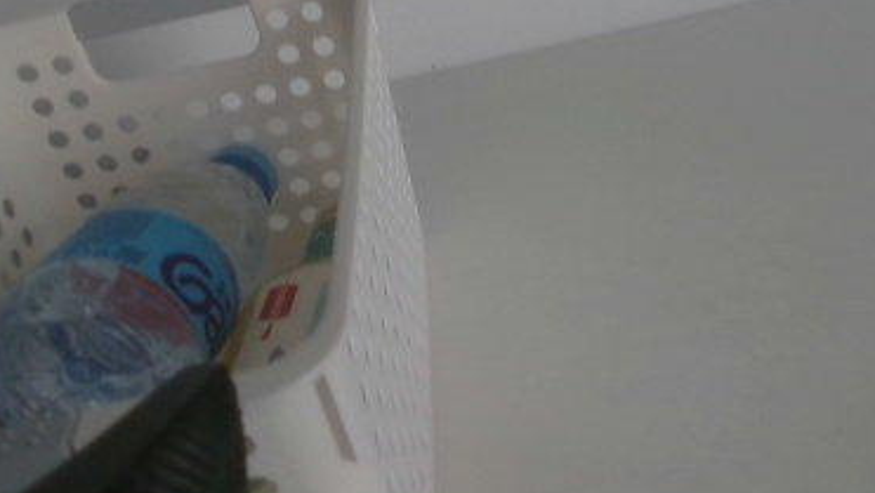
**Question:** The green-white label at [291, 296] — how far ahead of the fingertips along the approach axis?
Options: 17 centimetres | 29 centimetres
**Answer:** 29 centimetres

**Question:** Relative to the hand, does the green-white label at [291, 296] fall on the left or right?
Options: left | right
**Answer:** left

